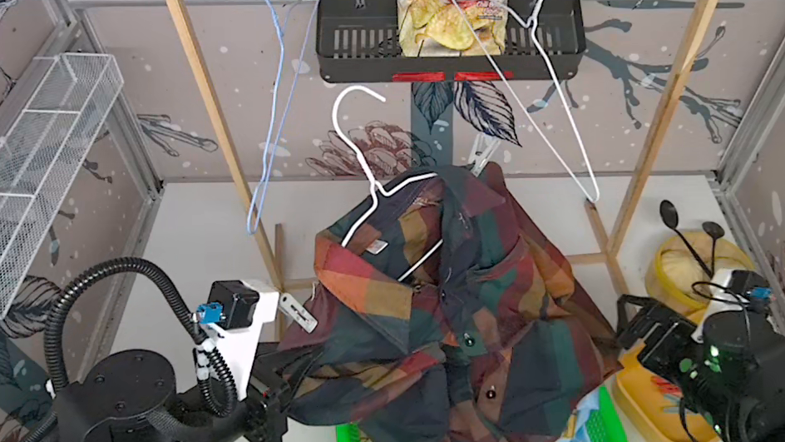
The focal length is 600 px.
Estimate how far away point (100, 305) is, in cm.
110.1
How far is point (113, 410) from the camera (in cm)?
38.6
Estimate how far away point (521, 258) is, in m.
0.758
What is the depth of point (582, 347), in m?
0.785
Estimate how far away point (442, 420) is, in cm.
73.7
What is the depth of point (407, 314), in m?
0.591
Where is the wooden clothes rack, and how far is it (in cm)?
(260, 229), 94.3 cm
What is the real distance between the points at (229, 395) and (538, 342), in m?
0.406
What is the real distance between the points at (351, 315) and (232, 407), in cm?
14.3
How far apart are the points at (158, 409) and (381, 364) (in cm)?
31.1
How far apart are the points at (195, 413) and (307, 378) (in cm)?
12.2
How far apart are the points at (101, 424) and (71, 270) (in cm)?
73.1
